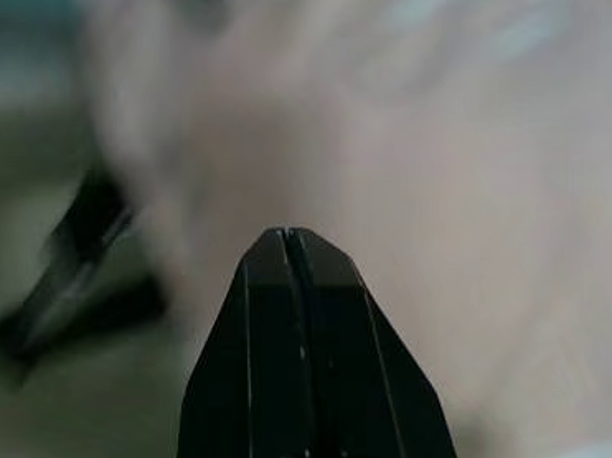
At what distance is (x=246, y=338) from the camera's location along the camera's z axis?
3.07 inches

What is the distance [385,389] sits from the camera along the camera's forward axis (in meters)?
0.075

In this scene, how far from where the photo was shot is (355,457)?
0.224ft

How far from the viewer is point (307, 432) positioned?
0.067 m

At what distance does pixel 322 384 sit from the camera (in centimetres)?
7.2

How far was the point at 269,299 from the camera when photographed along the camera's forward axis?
0.081m

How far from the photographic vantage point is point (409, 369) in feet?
0.272

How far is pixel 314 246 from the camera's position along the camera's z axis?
0.326 feet

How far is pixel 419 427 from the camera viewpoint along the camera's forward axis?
0.075 m
